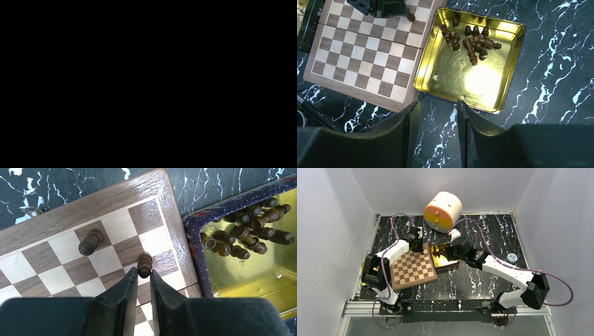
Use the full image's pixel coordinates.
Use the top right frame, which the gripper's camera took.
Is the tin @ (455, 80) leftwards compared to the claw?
nope
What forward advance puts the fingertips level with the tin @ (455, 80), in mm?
Looks like 134 mm.
